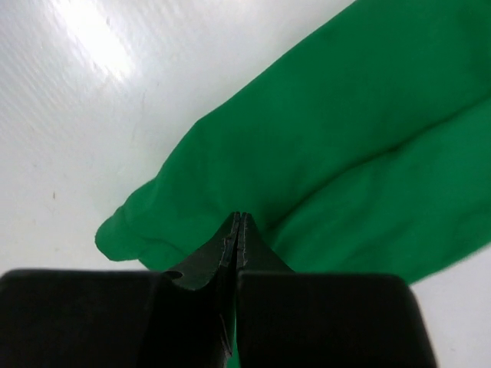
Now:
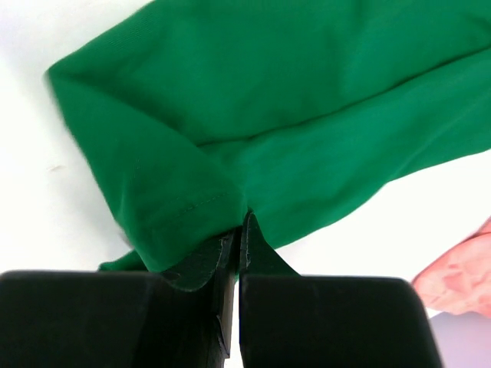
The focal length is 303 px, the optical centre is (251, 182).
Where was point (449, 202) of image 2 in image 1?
out of view
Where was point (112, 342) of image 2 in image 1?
on the gripper
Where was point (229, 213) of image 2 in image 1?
moved
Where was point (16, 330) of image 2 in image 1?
on the gripper
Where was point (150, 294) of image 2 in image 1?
on the gripper
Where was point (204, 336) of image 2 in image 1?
on the gripper
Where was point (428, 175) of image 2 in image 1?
out of view
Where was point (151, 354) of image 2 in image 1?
on the gripper
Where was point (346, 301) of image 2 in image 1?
on the gripper
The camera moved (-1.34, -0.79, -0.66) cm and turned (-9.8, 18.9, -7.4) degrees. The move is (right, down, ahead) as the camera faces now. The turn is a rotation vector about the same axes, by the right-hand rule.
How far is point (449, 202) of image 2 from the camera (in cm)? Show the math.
Match in image 1: out of view, so can't triangulate
Depth by eye ≈ 33.2 cm
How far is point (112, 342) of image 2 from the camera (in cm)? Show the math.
Match in image 1: it moves with the camera, so can't triangulate
Depth by eye ≈ 2.9 cm
